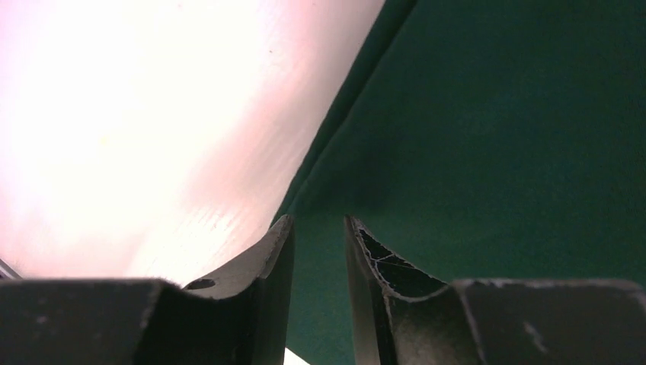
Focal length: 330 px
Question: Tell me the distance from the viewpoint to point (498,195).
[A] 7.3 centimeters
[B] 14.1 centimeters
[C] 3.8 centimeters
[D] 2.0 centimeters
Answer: B

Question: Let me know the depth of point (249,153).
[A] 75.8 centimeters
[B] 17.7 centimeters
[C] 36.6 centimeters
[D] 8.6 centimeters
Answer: B

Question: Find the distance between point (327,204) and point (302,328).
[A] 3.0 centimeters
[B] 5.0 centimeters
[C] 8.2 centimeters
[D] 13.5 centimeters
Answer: C

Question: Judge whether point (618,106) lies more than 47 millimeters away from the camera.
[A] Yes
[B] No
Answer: A

